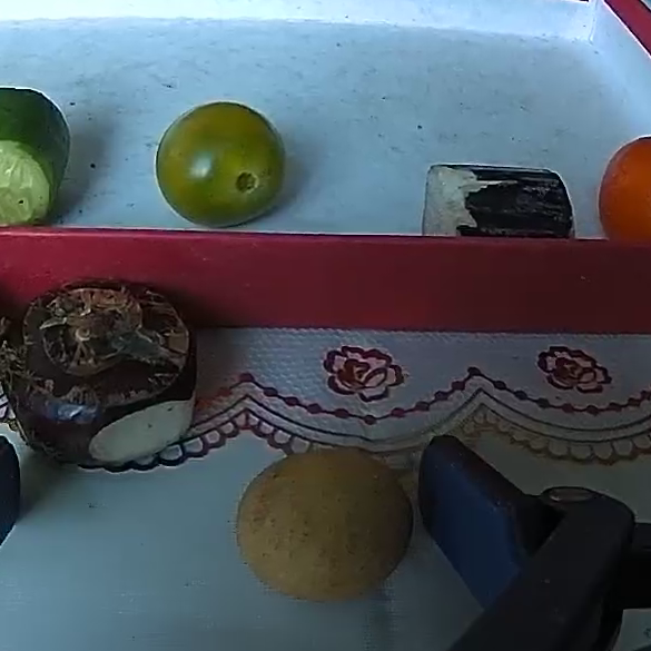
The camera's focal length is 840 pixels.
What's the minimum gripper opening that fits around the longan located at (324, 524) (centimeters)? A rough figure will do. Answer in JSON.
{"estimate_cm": 3}
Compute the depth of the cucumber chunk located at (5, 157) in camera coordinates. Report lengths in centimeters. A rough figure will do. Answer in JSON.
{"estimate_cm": 21}
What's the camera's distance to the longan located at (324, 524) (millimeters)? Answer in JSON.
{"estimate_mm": 135}
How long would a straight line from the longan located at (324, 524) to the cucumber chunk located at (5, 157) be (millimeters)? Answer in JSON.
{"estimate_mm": 127}
